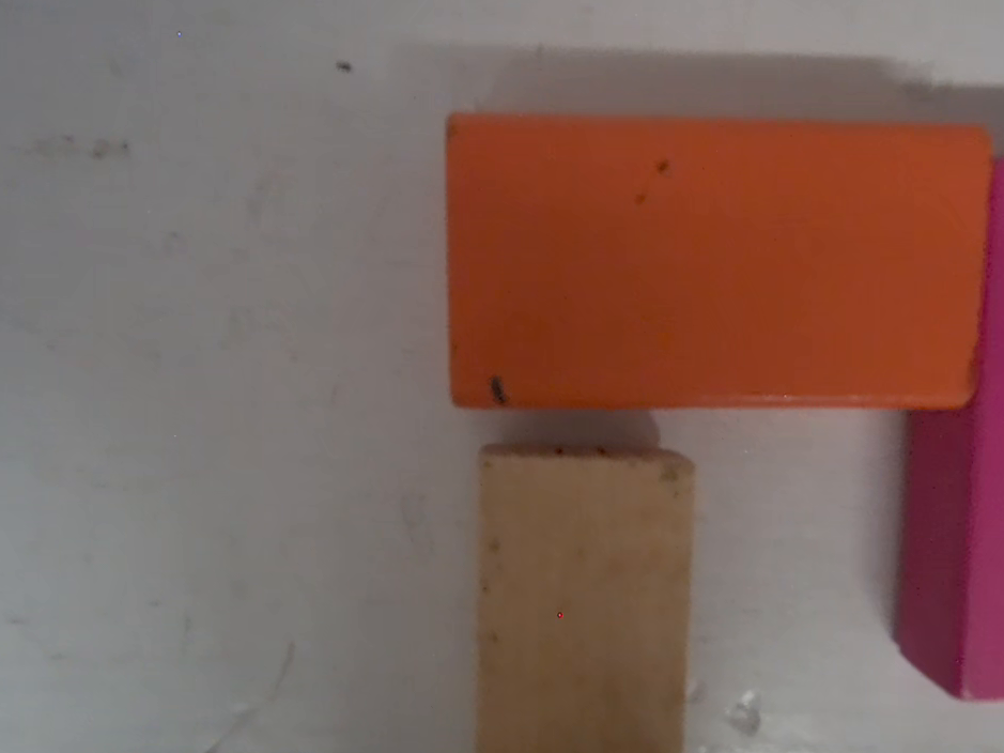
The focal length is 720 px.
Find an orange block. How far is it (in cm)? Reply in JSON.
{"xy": [682, 262], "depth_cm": 7.9}
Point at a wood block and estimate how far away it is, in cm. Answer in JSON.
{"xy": [583, 517], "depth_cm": 8.1}
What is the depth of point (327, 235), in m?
0.090
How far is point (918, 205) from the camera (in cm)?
7.9
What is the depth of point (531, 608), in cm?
8.1
